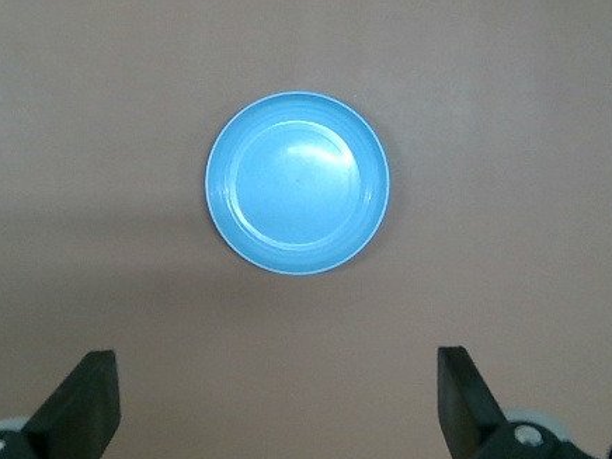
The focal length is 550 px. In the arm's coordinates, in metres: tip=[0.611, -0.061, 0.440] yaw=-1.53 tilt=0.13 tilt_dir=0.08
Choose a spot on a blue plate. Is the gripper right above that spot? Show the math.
Blue plate: at (298, 173)
Where the gripper would land: (303, 217)
Gap right in the image ≈ -0.005 m
Gap up in the image ≈ 0.049 m
Image right, in the arm's axes = (cos(yaw), sin(yaw)) = (cos(-1.53), sin(-1.53)) = (0.041, -0.999)
Image up, in the arm's axes = (-sin(yaw), cos(yaw)) = (0.999, 0.041)
Move = gap right · image right + gap up · image up = -0.005 · (0.041, -0.999) + 0.049 · (0.999, 0.041) = (0.049, 0.007) m
Target = tip + move = (0.611, -0.061) + (0.049, 0.007) = (0.660, -0.054) m
Length of the move = √(0.049² + 0.007²) = 0.049 m
Lined up (within 0.02 m)? 0.049 ≥ 0.02, so no
